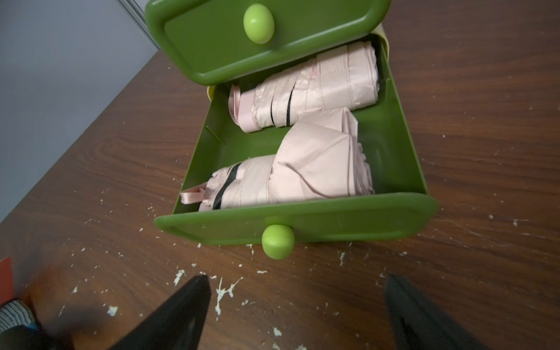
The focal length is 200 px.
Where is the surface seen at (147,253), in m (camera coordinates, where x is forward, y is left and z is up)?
(0.234, 0.164, -0.087)

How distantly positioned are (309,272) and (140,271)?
198 mm

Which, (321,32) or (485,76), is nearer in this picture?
(321,32)

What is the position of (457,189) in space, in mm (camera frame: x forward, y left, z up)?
(155, -137, -10)

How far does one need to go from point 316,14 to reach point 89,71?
709mm

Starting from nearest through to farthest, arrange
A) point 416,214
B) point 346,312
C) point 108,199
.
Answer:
point 416,214 < point 346,312 < point 108,199

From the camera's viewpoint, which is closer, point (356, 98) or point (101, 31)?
point (356, 98)

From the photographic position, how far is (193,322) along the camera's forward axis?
8.7 cm

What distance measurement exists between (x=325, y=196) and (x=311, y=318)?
0.090 meters

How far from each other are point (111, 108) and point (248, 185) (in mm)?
642

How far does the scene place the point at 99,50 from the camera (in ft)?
1.841

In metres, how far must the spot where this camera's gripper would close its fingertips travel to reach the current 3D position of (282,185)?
0.064

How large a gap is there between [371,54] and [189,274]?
27.3cm

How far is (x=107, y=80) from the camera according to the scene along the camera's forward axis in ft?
1.904

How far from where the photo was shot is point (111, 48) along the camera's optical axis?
58.3 cm

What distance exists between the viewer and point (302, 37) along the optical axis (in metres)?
0.166

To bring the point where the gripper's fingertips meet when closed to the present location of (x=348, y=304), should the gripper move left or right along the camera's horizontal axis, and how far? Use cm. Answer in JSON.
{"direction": "right", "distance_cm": 4.6}

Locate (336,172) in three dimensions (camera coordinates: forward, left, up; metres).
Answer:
(0.130, -0.035, 0.002)

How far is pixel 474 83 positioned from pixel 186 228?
29.7 cm

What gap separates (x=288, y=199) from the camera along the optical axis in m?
0.138

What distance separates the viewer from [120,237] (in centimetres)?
26.5

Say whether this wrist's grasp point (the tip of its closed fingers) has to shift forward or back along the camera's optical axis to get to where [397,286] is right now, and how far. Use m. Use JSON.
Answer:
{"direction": "back", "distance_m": 0.018}

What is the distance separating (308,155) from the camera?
0.142m

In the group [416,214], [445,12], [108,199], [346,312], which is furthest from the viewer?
[108,199]

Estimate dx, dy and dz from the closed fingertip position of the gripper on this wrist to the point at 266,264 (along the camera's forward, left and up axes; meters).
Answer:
(0.083, 0.017, -0.025)

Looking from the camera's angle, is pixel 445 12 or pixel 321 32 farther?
pixel 445 12

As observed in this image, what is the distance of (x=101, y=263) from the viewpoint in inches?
9.94
